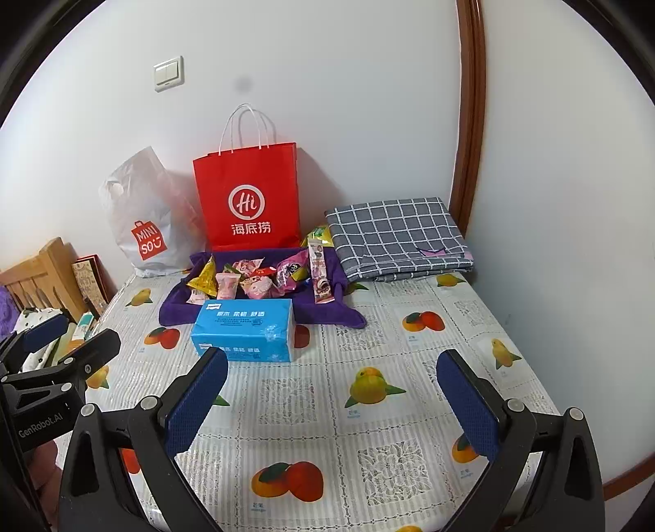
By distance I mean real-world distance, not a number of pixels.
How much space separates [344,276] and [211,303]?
25.3cm

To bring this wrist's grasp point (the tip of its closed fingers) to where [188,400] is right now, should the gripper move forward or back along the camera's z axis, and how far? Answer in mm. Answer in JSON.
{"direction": "back", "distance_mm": 59}

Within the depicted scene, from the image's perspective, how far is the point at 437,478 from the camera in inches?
8.18

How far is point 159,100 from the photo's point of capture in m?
0.406

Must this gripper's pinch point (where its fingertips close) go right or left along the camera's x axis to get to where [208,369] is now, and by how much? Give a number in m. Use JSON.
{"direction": "left", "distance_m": 0.051}

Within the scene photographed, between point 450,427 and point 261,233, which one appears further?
point 261,233

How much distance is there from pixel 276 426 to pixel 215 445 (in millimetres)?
87

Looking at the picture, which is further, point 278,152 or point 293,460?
point 278,152

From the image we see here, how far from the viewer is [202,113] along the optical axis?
1.517 feet

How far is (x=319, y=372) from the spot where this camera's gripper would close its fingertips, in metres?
0.243

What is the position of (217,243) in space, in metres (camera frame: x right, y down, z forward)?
(-0.283, -0.086, 0.571)

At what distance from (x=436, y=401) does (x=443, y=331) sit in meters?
0.145

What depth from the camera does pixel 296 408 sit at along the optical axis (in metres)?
0.297

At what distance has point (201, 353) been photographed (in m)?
0.346

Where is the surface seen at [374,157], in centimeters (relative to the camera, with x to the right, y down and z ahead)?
(10.9, -31.5, 59.8)

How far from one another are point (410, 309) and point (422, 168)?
41.2 centimetres

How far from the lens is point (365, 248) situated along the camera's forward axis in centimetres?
56.5

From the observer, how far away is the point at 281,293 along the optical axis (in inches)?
18.20

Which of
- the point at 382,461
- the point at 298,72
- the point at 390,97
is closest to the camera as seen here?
the point at 382,461

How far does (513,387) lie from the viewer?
0.294 metres

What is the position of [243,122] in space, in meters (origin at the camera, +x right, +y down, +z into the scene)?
(-0.217, -0.381, 0.500)

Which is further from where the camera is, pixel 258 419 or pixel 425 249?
pixel 425 249

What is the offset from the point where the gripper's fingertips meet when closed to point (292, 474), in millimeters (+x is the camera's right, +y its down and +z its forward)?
(-47, 188, 93)

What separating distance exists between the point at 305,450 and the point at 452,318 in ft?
1.122

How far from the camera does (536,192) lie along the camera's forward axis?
1.278 feet

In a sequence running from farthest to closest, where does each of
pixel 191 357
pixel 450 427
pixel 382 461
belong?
pixel 191 357 > pixel 450 427 > pixel 382 461

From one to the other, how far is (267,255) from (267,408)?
14.51 inches
